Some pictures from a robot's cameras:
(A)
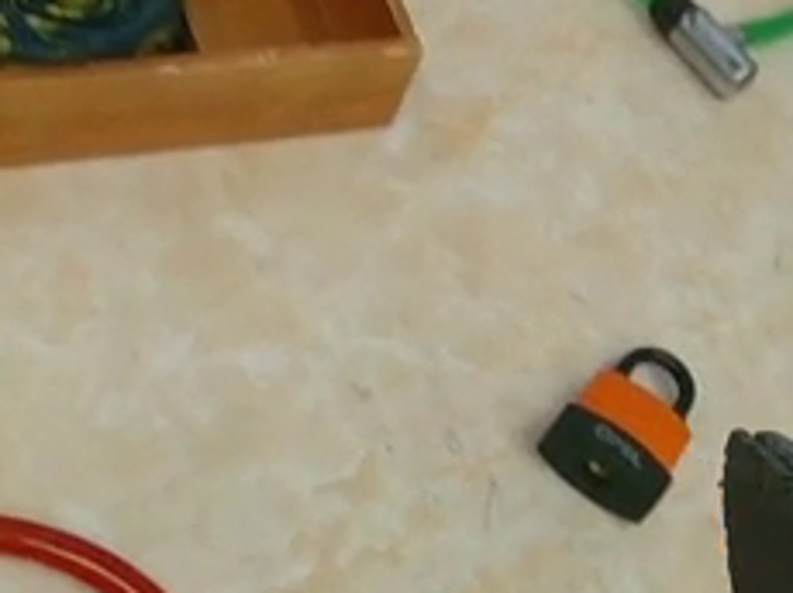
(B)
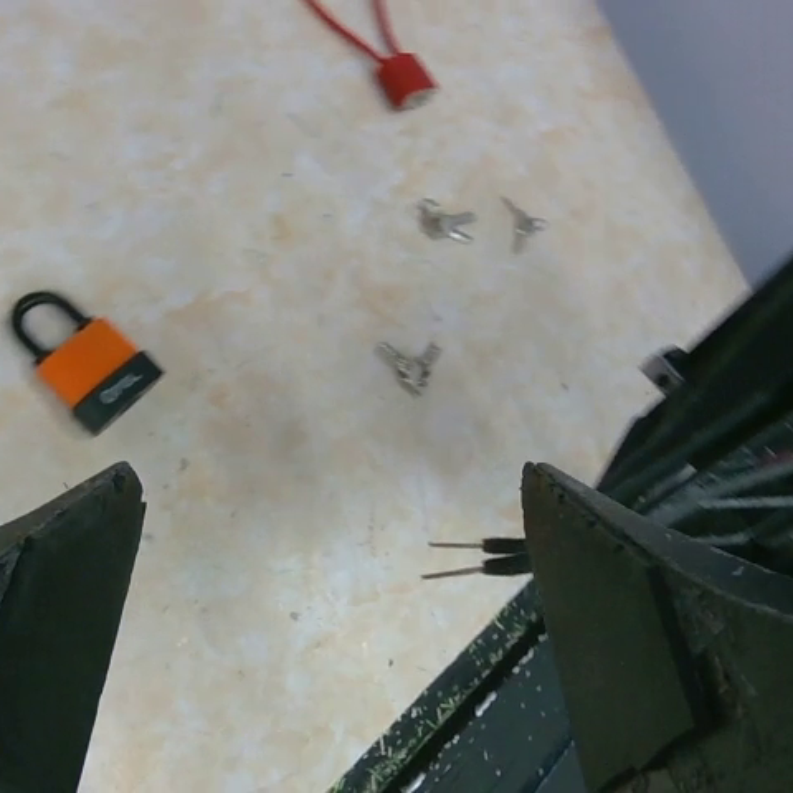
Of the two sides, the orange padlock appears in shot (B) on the left.
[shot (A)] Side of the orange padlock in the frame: right.
